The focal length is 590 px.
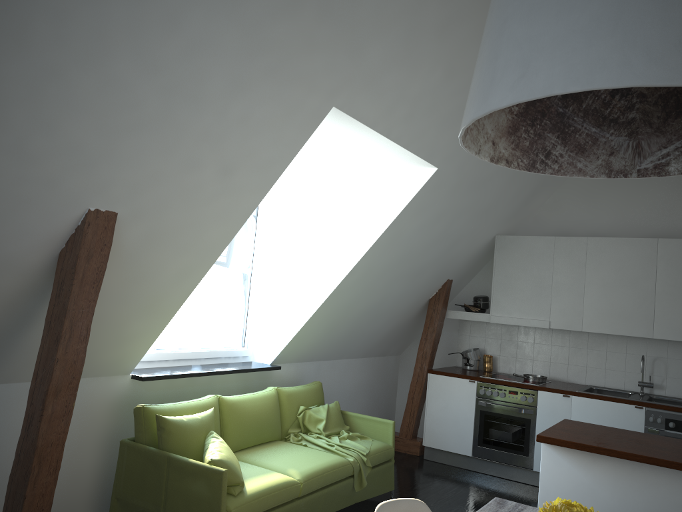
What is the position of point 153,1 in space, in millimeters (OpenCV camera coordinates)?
(-688, -933, 2169)

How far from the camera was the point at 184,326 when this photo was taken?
25145 mm

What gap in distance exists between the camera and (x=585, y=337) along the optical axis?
237 inches

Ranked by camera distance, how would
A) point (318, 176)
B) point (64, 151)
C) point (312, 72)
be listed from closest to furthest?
1. point (64, 151)
2. point (312, 72)
3. point (318, 176)

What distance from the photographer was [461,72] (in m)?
3.69

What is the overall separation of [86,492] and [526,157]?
3.32 metres

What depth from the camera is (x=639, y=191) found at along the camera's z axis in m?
5.90

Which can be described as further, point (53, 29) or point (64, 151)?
point (64, 151)

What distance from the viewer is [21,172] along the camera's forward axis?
7.65 feet

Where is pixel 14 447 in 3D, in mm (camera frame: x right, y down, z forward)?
(-1774, 1040, 3207)

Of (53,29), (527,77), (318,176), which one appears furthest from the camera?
(318,176)

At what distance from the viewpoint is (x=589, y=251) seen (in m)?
5.65

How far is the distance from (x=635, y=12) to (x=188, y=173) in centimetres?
225

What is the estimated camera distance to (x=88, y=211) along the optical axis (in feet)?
8.73

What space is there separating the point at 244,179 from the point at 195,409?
1.62 meters

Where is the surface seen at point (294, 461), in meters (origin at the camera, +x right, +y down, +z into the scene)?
(-0.32, 1.38, 3.97)

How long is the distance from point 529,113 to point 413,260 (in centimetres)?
374

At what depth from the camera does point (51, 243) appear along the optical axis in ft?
8.77

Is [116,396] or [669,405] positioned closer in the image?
[116,396]

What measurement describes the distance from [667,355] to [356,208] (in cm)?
337

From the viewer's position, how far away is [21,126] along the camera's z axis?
7.21 feet

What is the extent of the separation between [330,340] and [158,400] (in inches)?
72.3

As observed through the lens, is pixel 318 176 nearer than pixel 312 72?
No
